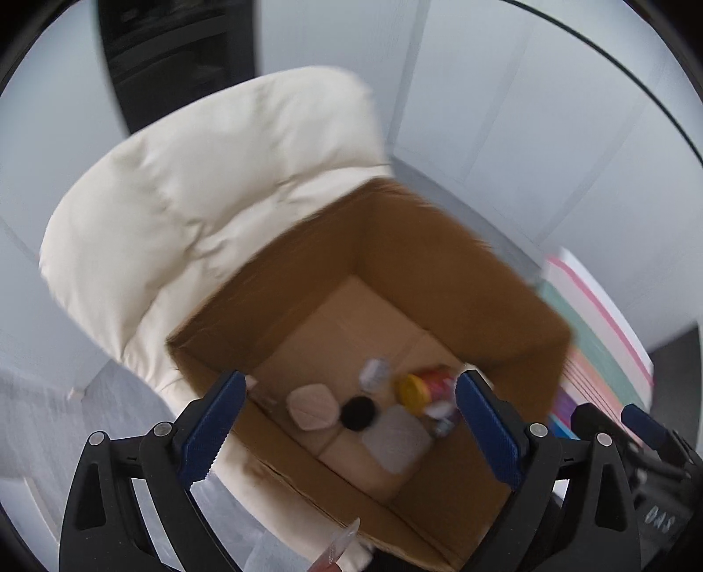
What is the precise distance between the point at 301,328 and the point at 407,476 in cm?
27.9

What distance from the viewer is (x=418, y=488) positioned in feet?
0.955

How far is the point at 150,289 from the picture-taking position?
0.781 ft

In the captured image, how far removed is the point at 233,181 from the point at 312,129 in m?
0.129

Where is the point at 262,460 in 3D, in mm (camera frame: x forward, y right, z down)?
(144, -56, 103)

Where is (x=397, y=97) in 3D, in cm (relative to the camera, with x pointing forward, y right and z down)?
(98.7, 22.0, -93.0)

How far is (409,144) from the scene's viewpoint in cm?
118.4

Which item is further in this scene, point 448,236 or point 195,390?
point 448,236

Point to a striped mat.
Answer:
(602,347)

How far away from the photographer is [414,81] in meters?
0.895

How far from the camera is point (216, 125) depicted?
0.240 meters

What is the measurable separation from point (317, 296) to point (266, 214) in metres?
0.142

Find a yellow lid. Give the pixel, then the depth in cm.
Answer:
(424, 389), 33.0 cm

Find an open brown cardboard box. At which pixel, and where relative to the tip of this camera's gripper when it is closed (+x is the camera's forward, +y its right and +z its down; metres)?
[462, 273], offset (0.168, 0.132, -0.064)

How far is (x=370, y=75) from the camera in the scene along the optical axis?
0.773 metres

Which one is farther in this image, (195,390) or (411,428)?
(411,428)

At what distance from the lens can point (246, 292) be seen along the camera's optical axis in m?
0.231

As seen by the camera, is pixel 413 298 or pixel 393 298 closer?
pixel 413 298

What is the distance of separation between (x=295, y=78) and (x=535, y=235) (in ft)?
3.868

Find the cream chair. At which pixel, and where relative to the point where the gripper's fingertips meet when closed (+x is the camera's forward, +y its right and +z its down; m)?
(211, 188), offset (0.142, -0.165, -0.165)

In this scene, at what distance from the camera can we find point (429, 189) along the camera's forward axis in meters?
1.214
